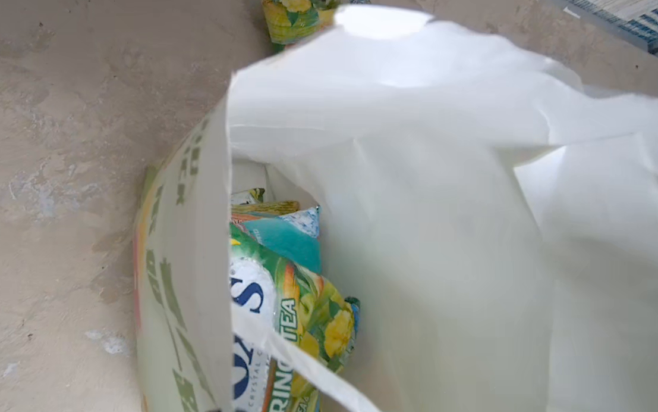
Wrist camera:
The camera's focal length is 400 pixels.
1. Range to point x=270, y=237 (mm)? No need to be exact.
276 mm.
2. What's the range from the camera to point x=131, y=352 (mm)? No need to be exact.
287 mm.
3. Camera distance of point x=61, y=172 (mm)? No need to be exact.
269 mm.
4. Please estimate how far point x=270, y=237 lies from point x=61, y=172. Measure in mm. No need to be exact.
169 mm.
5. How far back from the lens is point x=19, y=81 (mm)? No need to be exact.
257 mm.
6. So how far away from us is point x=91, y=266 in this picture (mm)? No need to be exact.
276 mm.
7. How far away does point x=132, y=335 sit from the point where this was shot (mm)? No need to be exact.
289 mm.
